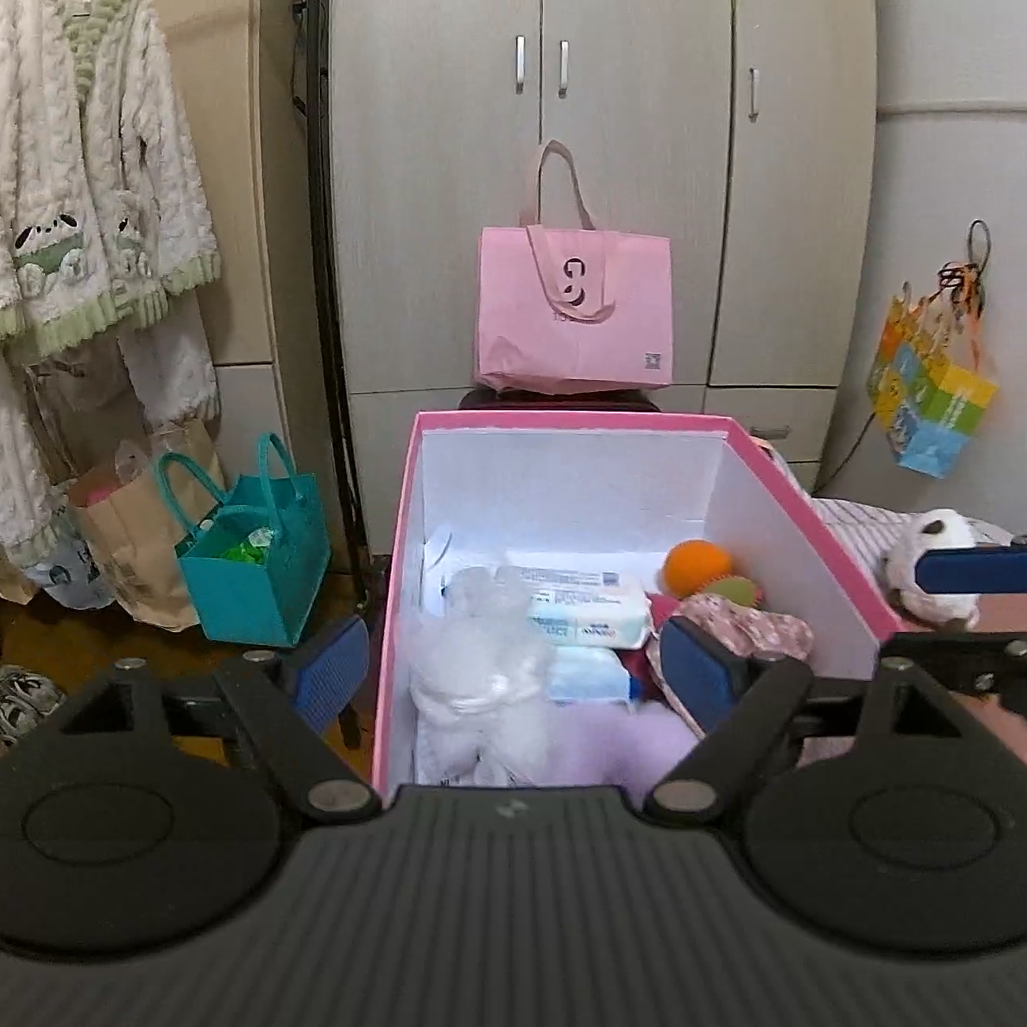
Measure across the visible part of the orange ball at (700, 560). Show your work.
Physical size ≈ 4.3 cm
Edge pixels: (663, 581), (722, 549)
Size in pixels = √((722 - 663)² + (581 - 549)²) = 67 px
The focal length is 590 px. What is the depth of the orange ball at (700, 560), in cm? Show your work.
Distance from the camera = focal length × physical size / size in pixels = 590 × 4.3 / 67 = 37.9 cm
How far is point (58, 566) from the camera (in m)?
0.928
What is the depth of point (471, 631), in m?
0.219
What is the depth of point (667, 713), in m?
0.257
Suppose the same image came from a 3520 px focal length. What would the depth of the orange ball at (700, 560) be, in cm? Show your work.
Distance from the camera = focal length × physical size / size in pixels = 3520 × 4.3 / 67 = 225.9 cm
